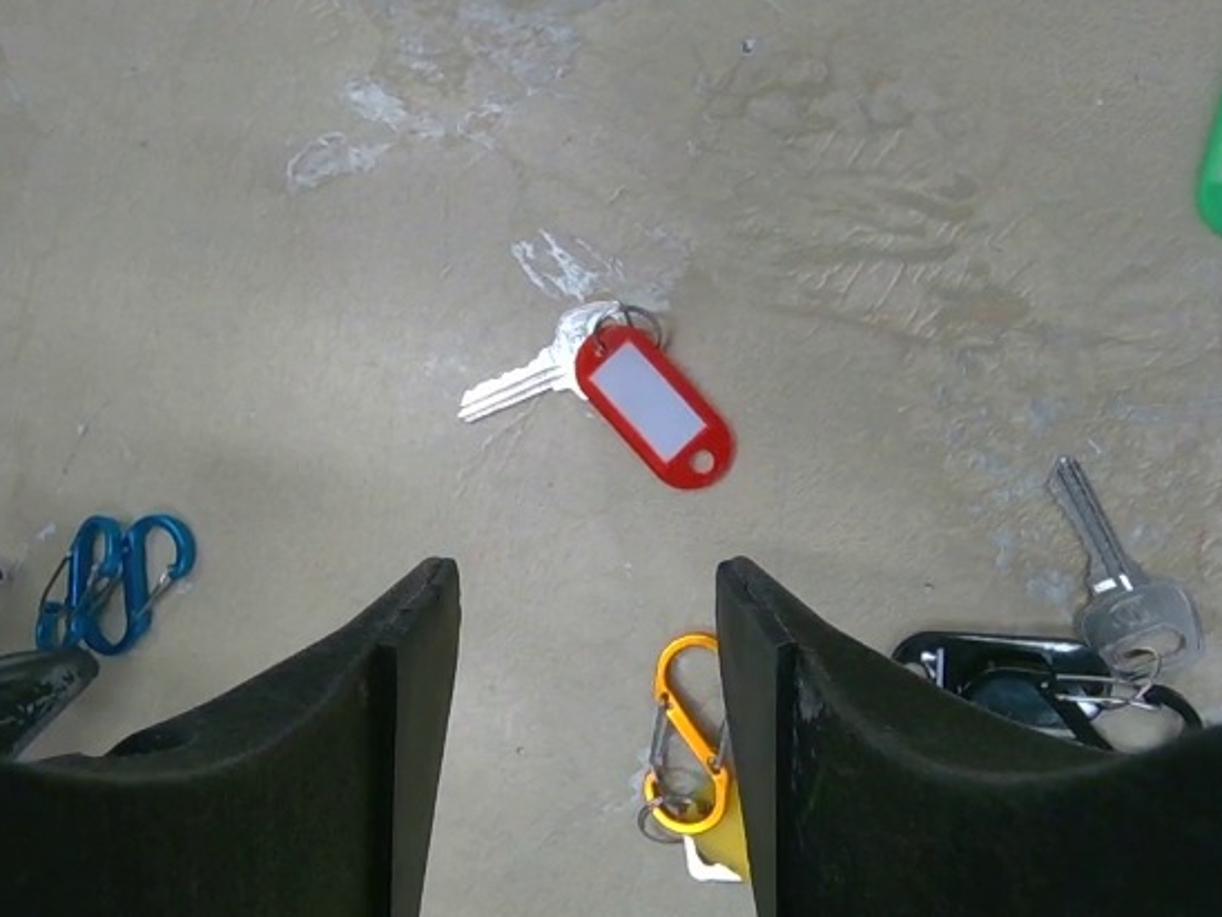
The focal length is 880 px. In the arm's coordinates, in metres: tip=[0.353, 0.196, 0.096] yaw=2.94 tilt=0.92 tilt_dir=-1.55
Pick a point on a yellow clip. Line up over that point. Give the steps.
Yellow clip: at (674, 717)
Spot straight below the gripper: (676, 540)
Gap right in the picture ≈ 0.000 m
Gap up in the picture ≈ -0.045 m
Picture right, in the arm's axes = (cos(yaw), sin(yaw)) = (cos(2.94), sin(2.94)) = (-0.980, 0.200)
Picture up, in the arm's axes = (-sin(yaw), cos(yaw)) = (-0.200, -0.980)
Move = gap right × picture right + gap up × picture up = 0.000 × (-0.980, 0.200) + (-0.045) × (-0.200, -0.980) = (0.009, 0.044) m
Target = tip + move = (0.353, 0.196) + (0.009, 0.044) = (0.362, 0.240) m
Length of the move = √(0.009² + 0.044²) = 0.045 m
Lined up already (within 0.02 m)? 0.045 ≥ 0.02, so no
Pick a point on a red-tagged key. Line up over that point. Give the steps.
Red-tagged key: at (638, 391)
Spot straight below the gripper: (676, 540)
Gap right in the picture ≈ -0.009 m
Gap up in the picture ≈ 0.038 m
Picture right, in the arm's axes = (cos(yaw), sin(yaw)) = (cos(2.94), sin(2.94)) = (-0.980, 0.200)
Picture up, in the arm's axes = (-sin(yaw), cos(yaw)) = (-0.200, -0.980)
Move = gap right × picture right + gap up × picture up = -0.009 × (-0.980, 0.200) + 0.038 × (-0.200, -0.980) = (0.001, -0.039) m
Target = tip + move = (0.353, 0.196) + (0.001, -0.039) = (0.354, 0.157) m
Length of the move = √(0.001² + (-0.039)²) = 0.039 m
Lined up already (within 0.02 m)? 0.039 ≥ 0.02, so no
